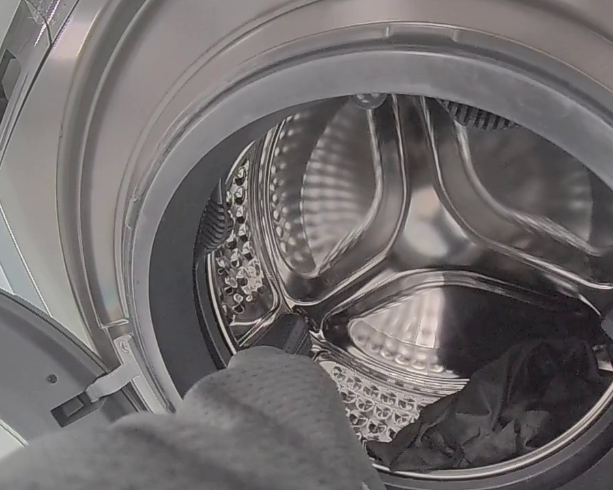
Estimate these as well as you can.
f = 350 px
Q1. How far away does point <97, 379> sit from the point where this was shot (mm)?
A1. 234 millimetres

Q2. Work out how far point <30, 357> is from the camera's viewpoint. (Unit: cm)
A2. 20.4 centimetres

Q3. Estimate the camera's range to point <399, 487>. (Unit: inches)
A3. 9.9 inches

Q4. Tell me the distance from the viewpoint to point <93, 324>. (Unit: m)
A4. 0.259 metres

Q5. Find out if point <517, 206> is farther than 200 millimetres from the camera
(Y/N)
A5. Y

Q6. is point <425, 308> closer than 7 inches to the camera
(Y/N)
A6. N

